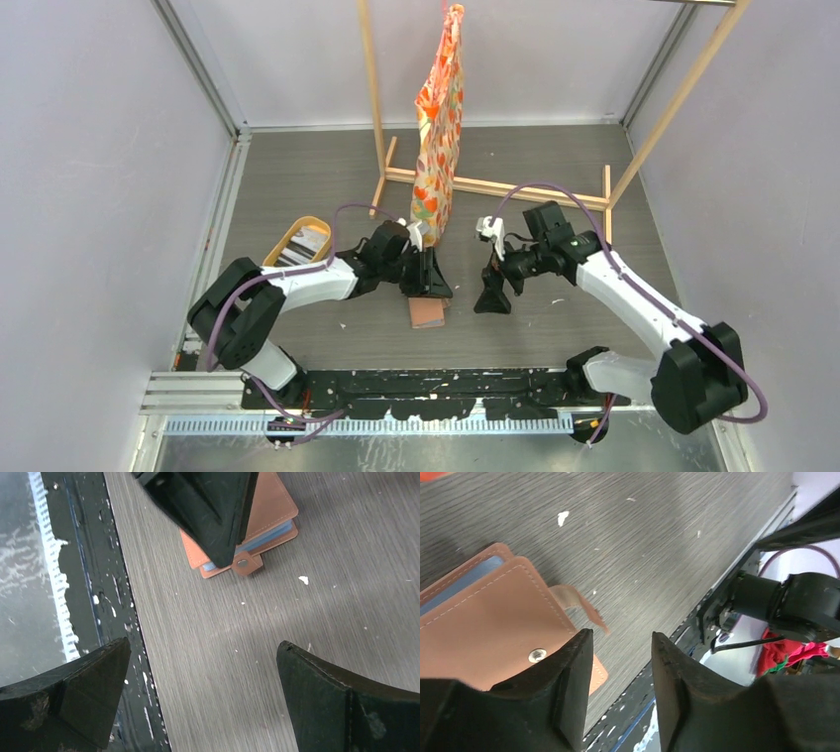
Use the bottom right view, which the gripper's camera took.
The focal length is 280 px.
> Give the horizontal offset in the image from the fingertips to the card holder at <483, 631>. I need it in cm. Round it. Don't use digits.
Six centimetres to the left.
> Quick one: depth of the card holder at <483, 631>? I need it in cm. Round it. Don't use digits.
Twelve centimetres.
